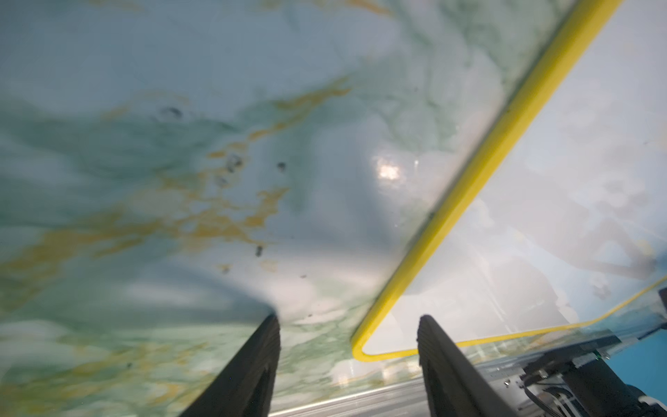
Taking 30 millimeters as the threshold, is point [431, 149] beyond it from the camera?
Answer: Yes
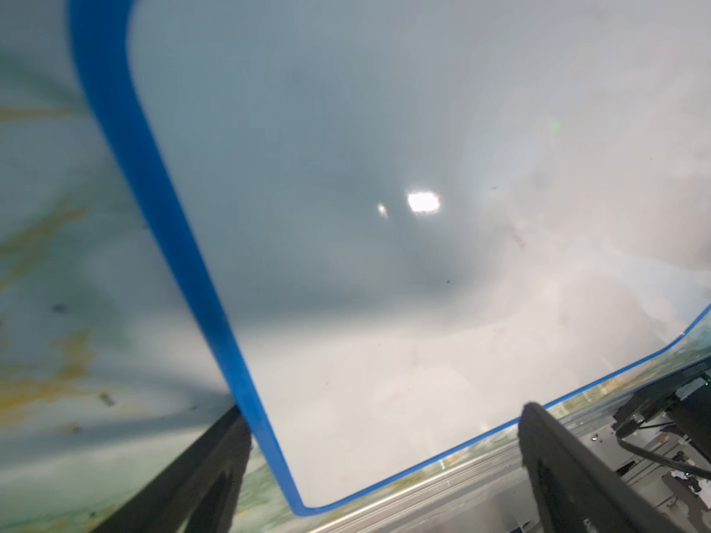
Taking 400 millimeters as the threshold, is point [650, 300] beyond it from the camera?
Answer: No
